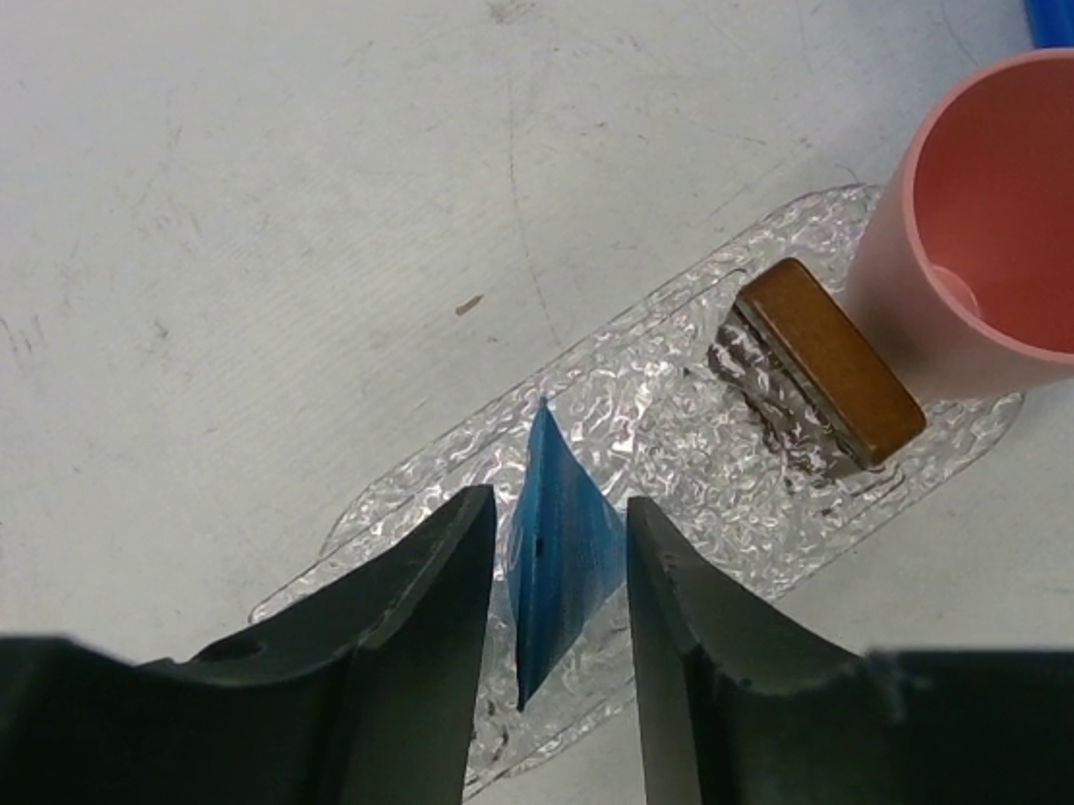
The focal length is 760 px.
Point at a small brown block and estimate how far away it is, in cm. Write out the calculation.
Position in the image: (846, 380)
Edge pixels: (762, 274), (899, 447)
Size in the image = √((899 - 762)² + (447 - 274)²) = 221 px
Actual size ≈ 5.8 cm
Depth = focal length · actual size / size in the image = 760 · 5.8 / 221 = 19.9 cm
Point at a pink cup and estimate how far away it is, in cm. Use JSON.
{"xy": [1032, 250], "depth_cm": 24.0}
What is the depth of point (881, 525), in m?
0.27
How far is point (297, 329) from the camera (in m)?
0.30
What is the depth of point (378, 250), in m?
0.30
